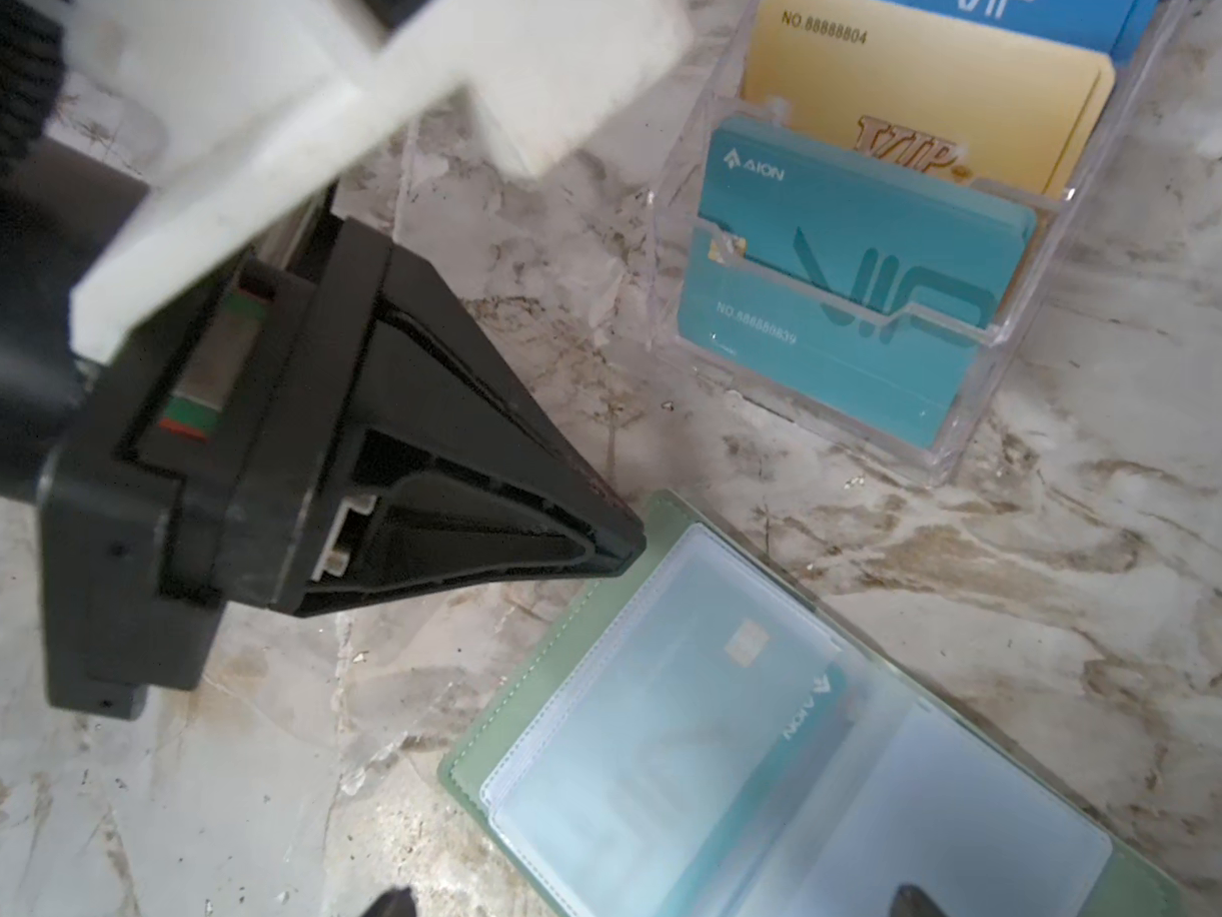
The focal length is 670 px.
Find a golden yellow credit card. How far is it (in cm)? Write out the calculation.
Location: (956, 99)
Endpoints: (749, 51), (1090, 131)
Size in the image = sqrt((1090 - 749)^2 + (131 - 51)^2) = 350 px
Physical size ≈ 9.0 cm
Distance from the camera = focal length * physical size / size in the image = 670 * 9.0 / 350 = 17.2 cm
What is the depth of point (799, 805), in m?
0.168
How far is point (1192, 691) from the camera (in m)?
0.165
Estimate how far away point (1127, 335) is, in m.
0.195
